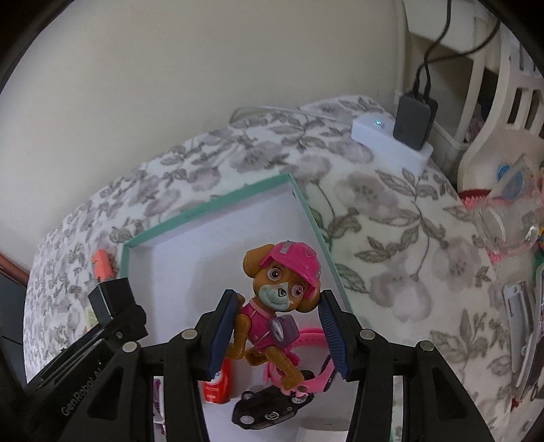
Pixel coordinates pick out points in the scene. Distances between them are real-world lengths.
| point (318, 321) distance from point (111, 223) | 37.7 centimetres. |
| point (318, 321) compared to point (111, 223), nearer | Point (318, 321). |
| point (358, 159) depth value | 24.2 centimetres. |
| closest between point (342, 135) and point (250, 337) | Point (250, 337). |
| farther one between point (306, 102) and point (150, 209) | Point (306, 102). |
